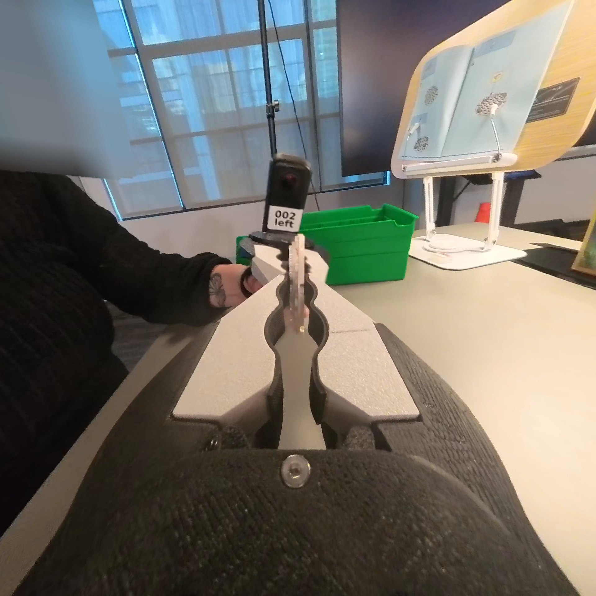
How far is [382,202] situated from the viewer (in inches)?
110.17

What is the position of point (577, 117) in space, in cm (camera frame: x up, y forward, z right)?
(22.4, 31.0, 34.6)

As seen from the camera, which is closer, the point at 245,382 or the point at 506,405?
the point at 245,382

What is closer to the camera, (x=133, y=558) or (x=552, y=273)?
(x=133, y=558)

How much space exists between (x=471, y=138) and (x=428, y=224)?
189mm

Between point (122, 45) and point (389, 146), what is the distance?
2.634 meters

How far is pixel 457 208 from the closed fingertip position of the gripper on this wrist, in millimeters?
3045

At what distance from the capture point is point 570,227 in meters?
2.855

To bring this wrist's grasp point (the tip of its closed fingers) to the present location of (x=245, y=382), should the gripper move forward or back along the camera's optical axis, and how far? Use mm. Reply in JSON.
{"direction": "back", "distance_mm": 81}

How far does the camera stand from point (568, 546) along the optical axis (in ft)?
0.391

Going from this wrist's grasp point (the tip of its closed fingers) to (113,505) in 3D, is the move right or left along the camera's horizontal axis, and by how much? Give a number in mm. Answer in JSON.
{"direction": "left", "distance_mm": 36}

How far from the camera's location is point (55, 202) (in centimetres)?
28.9

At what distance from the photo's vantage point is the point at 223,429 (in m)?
0.062

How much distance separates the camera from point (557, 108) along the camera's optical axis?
32.5 cm

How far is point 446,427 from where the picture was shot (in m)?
0.062

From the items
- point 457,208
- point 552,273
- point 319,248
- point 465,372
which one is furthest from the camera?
point 457,208

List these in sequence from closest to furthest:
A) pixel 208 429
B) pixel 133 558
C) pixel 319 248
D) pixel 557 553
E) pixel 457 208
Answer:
pixel 133 558 → pixel 208 429 → pixel 557 553 → pixel 319 248 → pixel 457 208

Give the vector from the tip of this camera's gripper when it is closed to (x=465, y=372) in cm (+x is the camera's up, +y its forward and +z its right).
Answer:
(-8.0, 7.1, 15.0)

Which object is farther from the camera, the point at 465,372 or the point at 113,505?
the point at 465,372

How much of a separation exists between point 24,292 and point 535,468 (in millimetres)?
394

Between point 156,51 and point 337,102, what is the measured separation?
5.560ft

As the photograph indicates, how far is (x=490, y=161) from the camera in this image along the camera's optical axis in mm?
379

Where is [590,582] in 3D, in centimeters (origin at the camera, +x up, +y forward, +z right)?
(-12.4, 10.9, 12.7)

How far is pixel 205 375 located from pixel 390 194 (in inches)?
122.64

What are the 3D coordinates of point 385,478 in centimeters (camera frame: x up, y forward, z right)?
(-3.5, 4.9, 1.7)

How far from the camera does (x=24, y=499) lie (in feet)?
0.586

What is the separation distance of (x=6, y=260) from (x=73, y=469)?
17.9 centimetres
